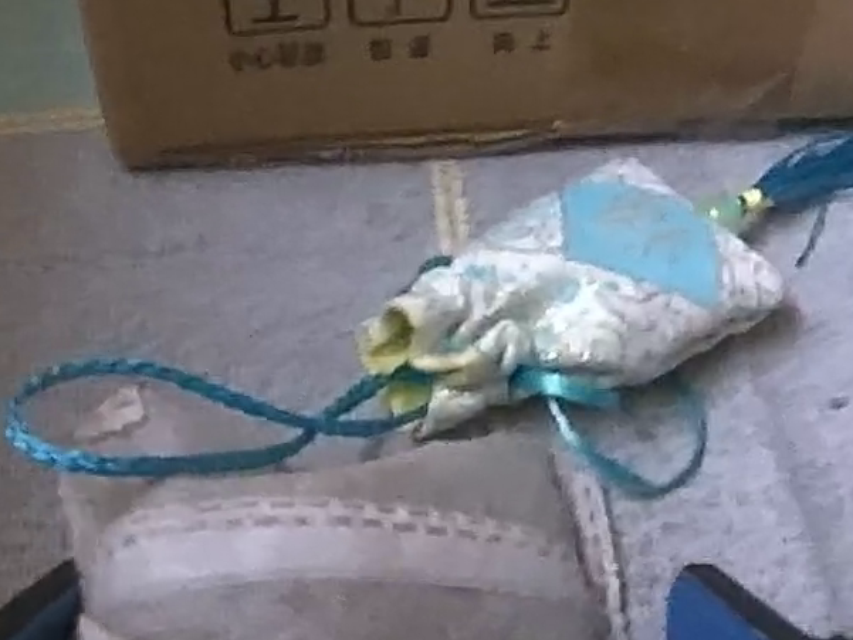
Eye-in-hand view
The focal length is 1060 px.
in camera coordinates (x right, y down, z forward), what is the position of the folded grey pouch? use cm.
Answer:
(-0.4, 3.6, 12.7)
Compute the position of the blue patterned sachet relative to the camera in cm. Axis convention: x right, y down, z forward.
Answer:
(3.5, -0.8, 17.5)
